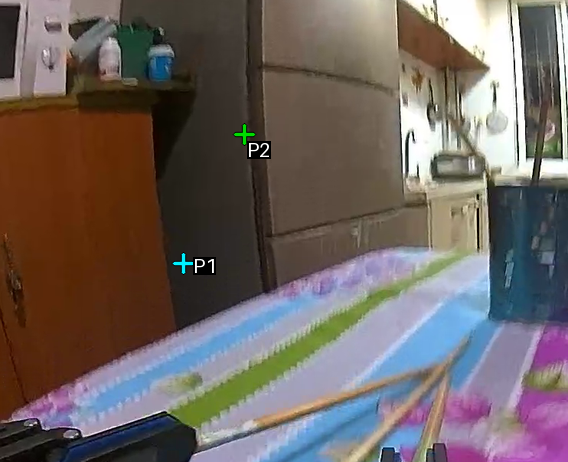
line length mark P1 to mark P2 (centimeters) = 36.6
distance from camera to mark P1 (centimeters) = 115.1
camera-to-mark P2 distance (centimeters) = 96.3
